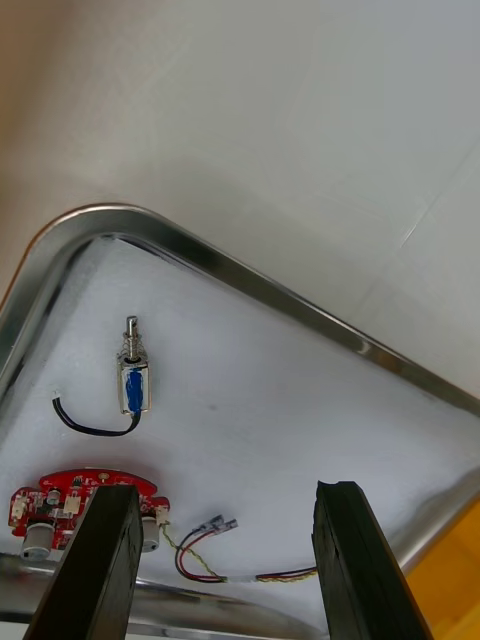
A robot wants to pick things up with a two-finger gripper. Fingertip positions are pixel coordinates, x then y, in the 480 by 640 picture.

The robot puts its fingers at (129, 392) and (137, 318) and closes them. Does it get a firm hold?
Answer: No

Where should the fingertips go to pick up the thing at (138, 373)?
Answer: [[97, 366], [169, 360]]

